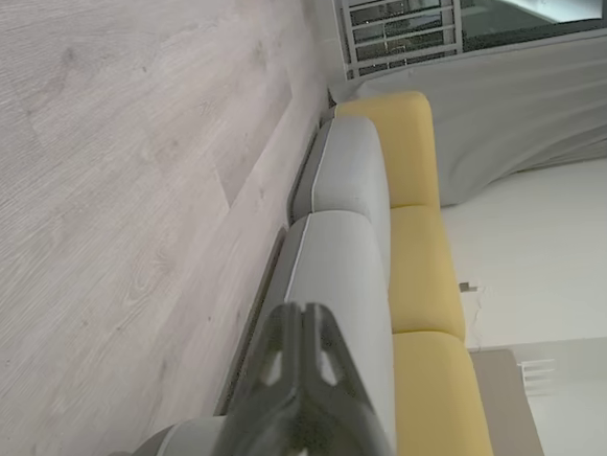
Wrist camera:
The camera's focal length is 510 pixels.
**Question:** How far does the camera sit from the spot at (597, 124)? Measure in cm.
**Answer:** Depth: 354.6 centimeters.

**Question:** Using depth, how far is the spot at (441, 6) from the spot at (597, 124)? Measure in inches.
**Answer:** Just about 53.8 inches.

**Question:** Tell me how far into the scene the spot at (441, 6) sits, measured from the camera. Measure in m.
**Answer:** Looks like 3.564 meters.

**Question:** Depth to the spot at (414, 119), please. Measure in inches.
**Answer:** 111.7 inches, roughly.

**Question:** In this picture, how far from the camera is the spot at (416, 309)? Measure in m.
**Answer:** I'd estimate 2.139 meters.

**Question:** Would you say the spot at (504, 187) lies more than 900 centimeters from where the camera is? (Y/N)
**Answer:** N

